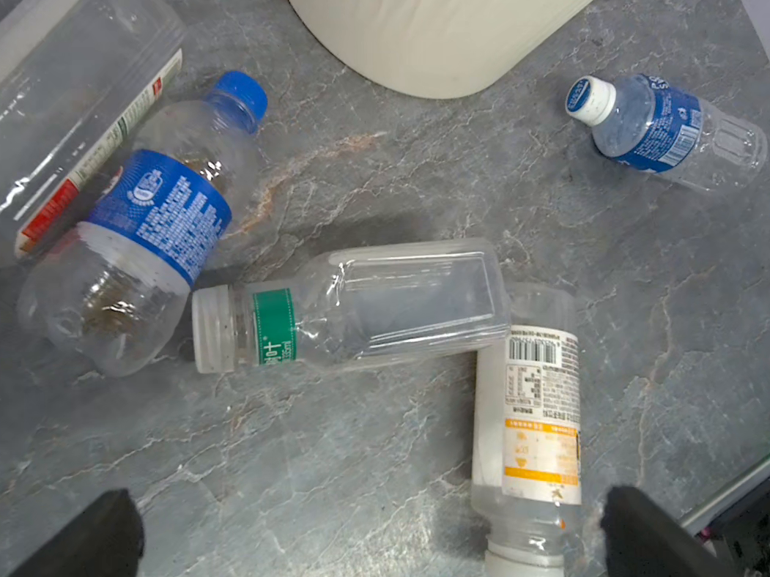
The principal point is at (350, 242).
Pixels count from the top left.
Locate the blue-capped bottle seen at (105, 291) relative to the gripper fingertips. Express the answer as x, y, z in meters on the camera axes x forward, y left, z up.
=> (0.114, 0.107, 0.031)
